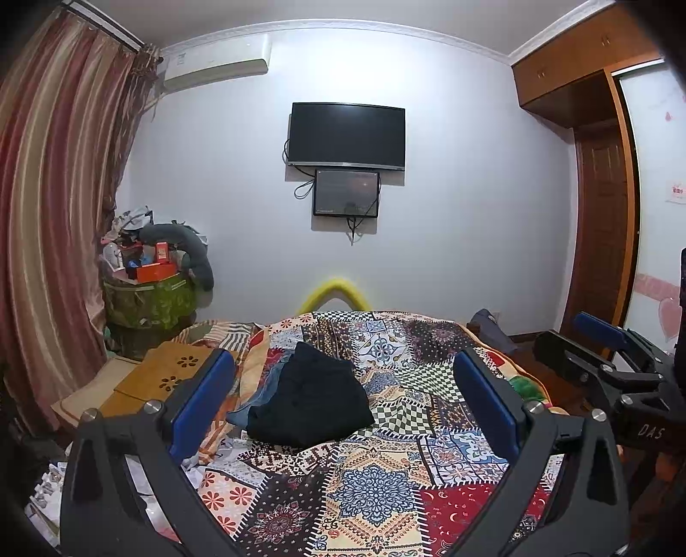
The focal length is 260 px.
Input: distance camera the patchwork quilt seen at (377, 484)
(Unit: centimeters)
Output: Somewhere near 30.7 centimeters.
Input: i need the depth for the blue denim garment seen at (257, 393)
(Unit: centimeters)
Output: About 60.2 centimeters.
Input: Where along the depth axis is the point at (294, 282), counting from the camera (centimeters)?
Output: Estimated at 174.0 centimeters.
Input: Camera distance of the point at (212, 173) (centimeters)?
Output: The point at (212, 173) sits about 154.0 centimeters away.
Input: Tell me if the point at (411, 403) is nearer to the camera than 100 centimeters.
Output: yes
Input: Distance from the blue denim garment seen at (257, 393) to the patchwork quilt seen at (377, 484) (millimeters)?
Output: My estimate is 404 millimeters.
